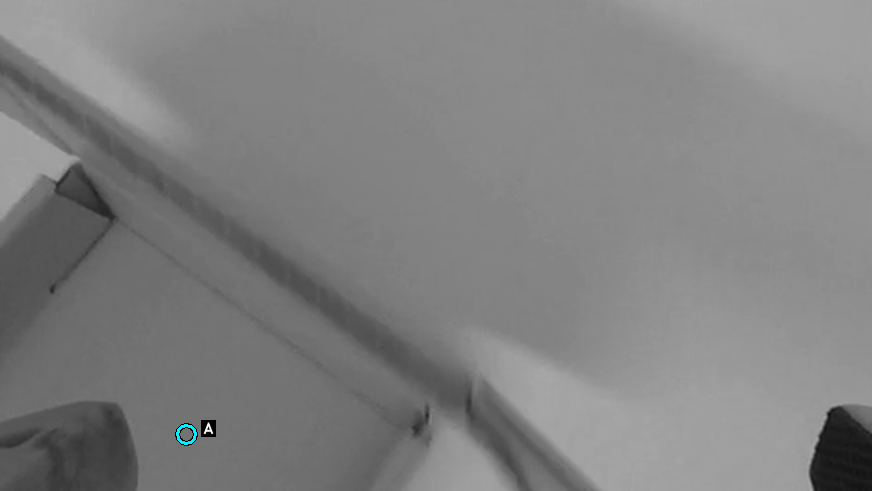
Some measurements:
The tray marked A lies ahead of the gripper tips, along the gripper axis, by 11.6 centimetres.
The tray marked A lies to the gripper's left.
